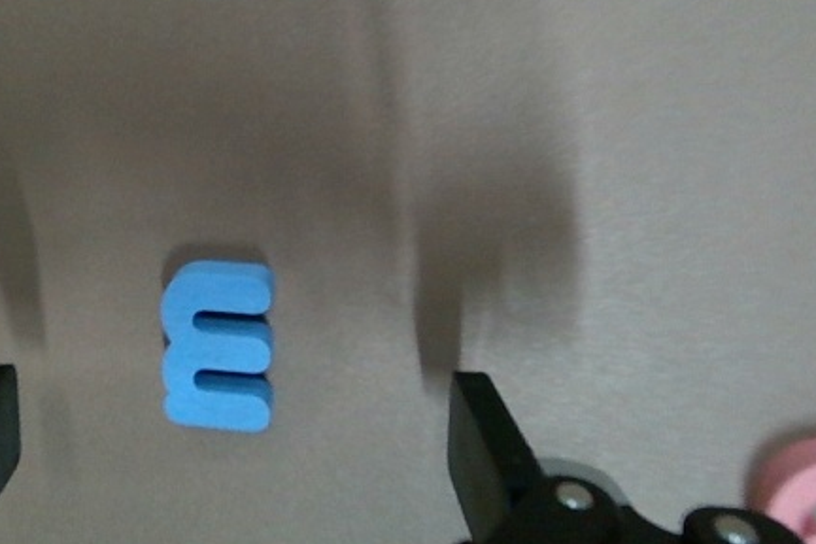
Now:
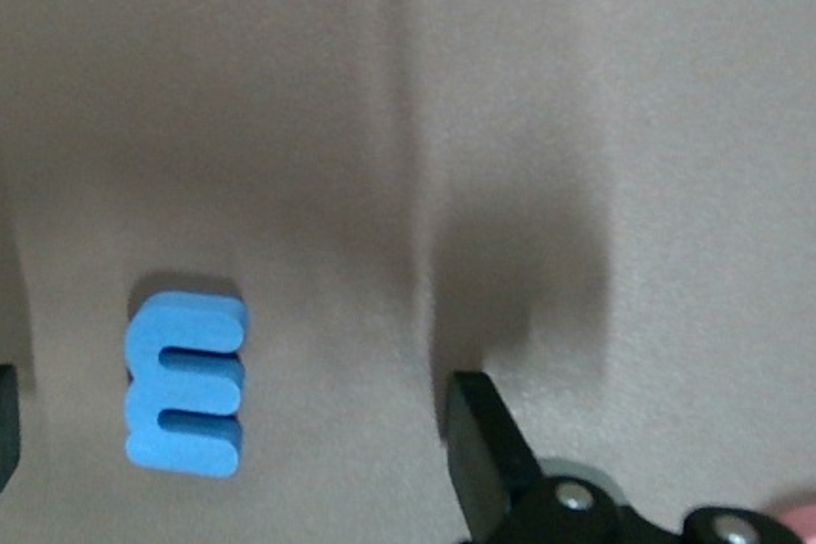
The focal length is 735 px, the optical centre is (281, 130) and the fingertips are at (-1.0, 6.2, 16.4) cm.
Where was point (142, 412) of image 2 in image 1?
[179, 373]
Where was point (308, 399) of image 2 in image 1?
[332, 357]
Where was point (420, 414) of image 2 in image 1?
[438, 369]
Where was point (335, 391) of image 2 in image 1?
[358, 349]
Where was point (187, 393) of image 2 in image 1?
[221, 354]
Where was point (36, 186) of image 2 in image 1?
[72, 165]
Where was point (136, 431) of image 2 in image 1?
[174, 391]
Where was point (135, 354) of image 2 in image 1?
[170, 319]
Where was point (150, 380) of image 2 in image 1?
[185, 343]
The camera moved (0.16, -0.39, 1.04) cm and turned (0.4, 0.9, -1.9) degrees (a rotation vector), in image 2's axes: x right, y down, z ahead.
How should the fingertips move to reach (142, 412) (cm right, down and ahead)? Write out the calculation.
In image 1: (179, 373)
Lens distortion: small
Corrected for the turn = (179, 373) rotated by (-0.4, -0.9, 1.9) degrees = (159, 376)
Disparity in y = 376 - 412 = -36 px
Pixels from centre = 376 - 130 = 246 px
Depth = (focal length * move down - pixels from centre * move ahead) / disparity = (735 * (-0.39) - 246 * 1.04) / (-36) = (-286.65 - 255.84) / (-36) = -542.49 / (-36) = 15.1 cm
Right of the camera = (x - centre x) * depth / focal length = (142 - 281) * 15.1 / 735 = -2.9 cm
Down from the camera = (y - centre y) * depth / focal length = (412 - 130) * 15.1 / 735 = 5.8 cm
From the fingertips = (right, down, depth) - fingertips = (-2.9, 5.8, 15.1) - (-1.0, 6.2, 16.4) = (-1.9, -0.4, -1.3) cm
Would closing now pinch that exact spot? yes
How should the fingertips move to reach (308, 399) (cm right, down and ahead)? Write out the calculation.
In image 1: (332, 357)
Lens distortion: small
Corrected for the turn = (332, 357) rotated by (-0.4, -0.9, 1.9) degrees = (313, 364)
Disparity in y = 364 - 399 = -35 px
Pixels from centre = 364 - 130 = 234 px
Depth = (focal length * move down - pixels from centre * move ahead) / disparity = (735 * (-0.39) - 234 * 1.04) / (-35) = (-286.65 - 243.36) / (-35) = -530.01 / (-35) = 15.1 cm
Right of the camera = (x - centre x) * depth / focal length = (308 - 281) * 15.1 / 735 = 0.6 cm
Down from the camera = (y - centre y) * depth / focal length = (399 - 130) * 15.1 / 735 = 5.5 cm
From the fingertips = (right, down, depth) - fingertips = (0.6, 5.5, 15.1) - (-1.0, 6.2, 16.4) = (1.6, -0.7, -1.3) cm
Would closing now pinch that exact spot? yes
